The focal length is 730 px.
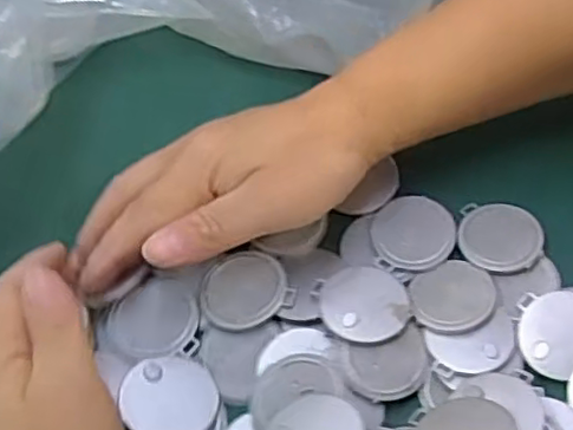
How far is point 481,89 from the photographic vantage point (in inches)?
12.36

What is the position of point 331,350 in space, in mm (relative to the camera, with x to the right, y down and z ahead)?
(21, 61, 323)

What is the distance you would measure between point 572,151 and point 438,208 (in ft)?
0.27

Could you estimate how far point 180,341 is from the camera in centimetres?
33.8

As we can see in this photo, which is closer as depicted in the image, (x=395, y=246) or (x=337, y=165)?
(x=337, y=165)

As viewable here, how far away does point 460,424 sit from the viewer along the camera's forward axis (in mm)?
283

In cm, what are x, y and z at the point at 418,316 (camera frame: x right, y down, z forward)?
(6.1, 4.6, 32.4)

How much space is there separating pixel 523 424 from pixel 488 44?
0.16m

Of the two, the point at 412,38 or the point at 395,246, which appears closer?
the point at 412,38

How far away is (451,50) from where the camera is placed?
0.31 meters

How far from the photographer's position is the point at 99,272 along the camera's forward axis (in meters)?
0.34

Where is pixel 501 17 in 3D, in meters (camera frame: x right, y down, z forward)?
(0.089, -0.081, 0.298)

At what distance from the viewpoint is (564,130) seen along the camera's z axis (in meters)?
0.38

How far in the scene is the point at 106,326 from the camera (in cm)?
34.6

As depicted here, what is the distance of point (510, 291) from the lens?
0.33 meters

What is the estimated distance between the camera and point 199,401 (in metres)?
0.32

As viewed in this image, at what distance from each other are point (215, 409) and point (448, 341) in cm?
10.7

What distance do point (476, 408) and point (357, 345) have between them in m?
0.06

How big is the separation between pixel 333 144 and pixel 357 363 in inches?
3.74

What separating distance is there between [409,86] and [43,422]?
0.635 ft
